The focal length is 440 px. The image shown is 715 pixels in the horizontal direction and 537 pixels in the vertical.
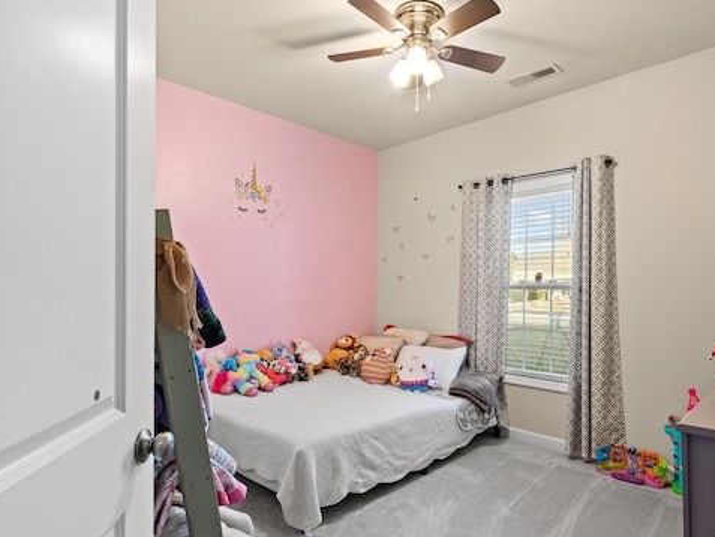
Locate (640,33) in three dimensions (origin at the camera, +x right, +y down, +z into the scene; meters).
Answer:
(1.60, -1.32, 2.44)

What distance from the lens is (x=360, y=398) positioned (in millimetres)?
3052

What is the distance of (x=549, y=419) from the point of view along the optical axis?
128 inches

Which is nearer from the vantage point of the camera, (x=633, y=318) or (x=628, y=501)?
(x=628, y=501)

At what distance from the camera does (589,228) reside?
3.00 metres

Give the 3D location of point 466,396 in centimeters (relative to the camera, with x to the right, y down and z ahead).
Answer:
(82, 96, 320)

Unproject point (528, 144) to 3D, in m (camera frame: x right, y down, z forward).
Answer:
(1.35, -0.97, 3.43)

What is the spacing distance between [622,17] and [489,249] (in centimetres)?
176

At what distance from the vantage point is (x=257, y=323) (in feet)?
12.1

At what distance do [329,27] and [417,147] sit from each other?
197 cm

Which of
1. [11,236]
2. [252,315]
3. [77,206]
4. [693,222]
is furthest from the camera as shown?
[252,315]

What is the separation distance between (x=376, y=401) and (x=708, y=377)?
2.07 metres

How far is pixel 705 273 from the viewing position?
8.45ft

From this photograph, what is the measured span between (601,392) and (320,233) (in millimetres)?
2653

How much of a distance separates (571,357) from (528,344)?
46 centimetres

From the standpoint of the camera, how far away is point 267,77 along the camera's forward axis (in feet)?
10.1

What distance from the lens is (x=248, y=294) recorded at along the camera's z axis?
364 cm

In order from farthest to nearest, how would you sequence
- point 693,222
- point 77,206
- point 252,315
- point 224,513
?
point 252,315, point 693,222, point 224,513, point 77,206

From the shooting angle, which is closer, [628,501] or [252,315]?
[628,501]

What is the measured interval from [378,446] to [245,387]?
1.09 meters

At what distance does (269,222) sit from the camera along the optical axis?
3790 mm

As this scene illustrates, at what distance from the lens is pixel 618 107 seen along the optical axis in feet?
9.71

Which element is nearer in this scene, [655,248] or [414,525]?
[414,525]
